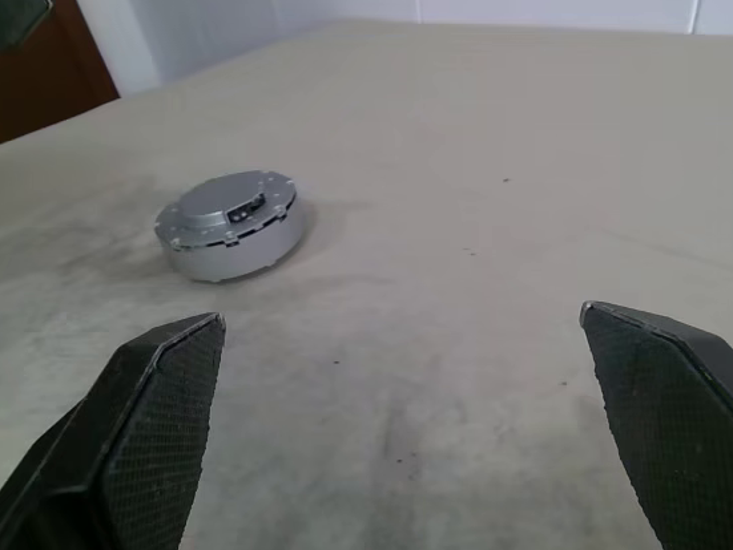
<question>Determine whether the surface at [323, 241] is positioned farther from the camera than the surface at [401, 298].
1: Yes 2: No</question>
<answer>1</answer>
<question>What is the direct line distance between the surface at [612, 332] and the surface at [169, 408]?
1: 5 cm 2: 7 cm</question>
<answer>2</answer>
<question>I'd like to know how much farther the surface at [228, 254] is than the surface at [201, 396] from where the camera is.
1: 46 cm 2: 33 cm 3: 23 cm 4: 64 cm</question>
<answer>3</answer>
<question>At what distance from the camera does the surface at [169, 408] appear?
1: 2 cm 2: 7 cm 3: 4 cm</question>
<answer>2</answer>
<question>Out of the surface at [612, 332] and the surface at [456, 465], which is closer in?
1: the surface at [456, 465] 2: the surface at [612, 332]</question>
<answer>2</answer>
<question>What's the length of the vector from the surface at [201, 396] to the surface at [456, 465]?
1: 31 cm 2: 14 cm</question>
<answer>2</answer>
